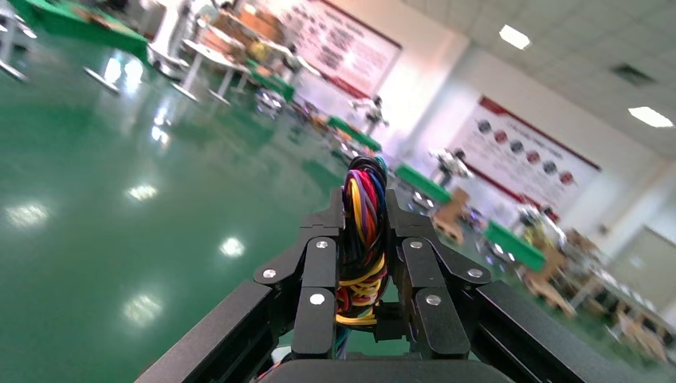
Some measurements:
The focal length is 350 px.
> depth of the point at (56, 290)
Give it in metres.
About 1.4 metres from the camera.
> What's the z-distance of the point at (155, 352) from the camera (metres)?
1.4 metres or so.
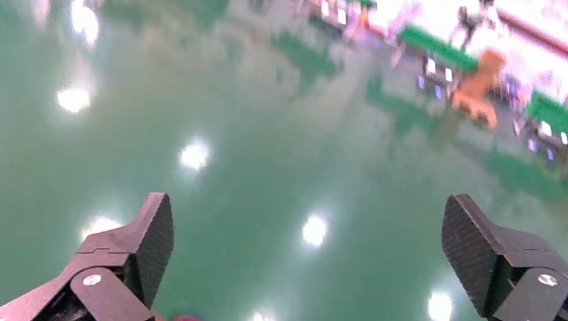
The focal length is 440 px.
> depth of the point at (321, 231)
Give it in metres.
About 2.1 metres from the camera.
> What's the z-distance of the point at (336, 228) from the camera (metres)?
2.2 metres or so.
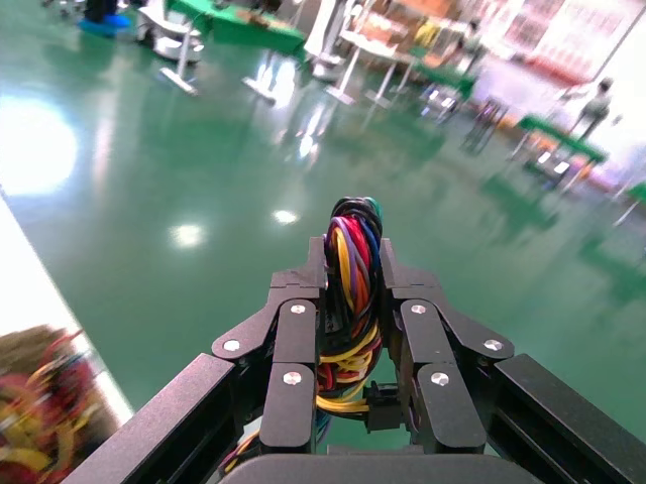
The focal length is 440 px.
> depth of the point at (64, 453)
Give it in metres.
About 0.3 metres from the camera.
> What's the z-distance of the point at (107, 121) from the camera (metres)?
2.4 metres or so.
